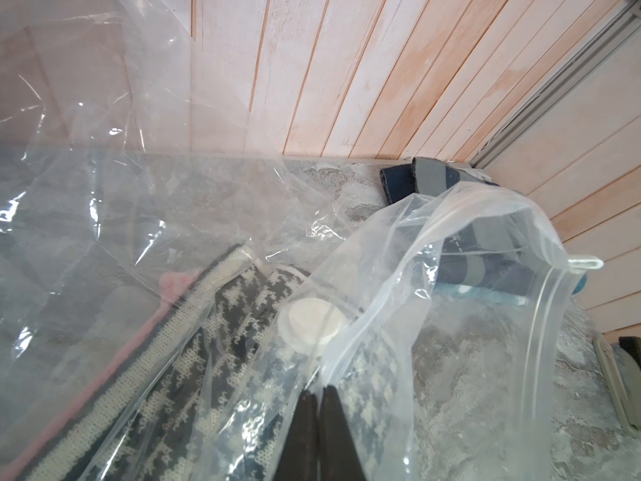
So is the point at (594, 120) further from the camera than 0.2 meters, would you say? Return a boolean.
True
Does the point at (172, 214) appear closer to the camera than the point at (434, 21) in this picture? Return a boolean.
True
Distance from camera: which is greater, the point at (464, 128) or the point at (164, 118)?
The point at (464, 128)
How far off is the point at (253, 66) from whoever took this picture?
0.330 meters
Give me the range from the camera to the point at (103, 109).
0.303 meters
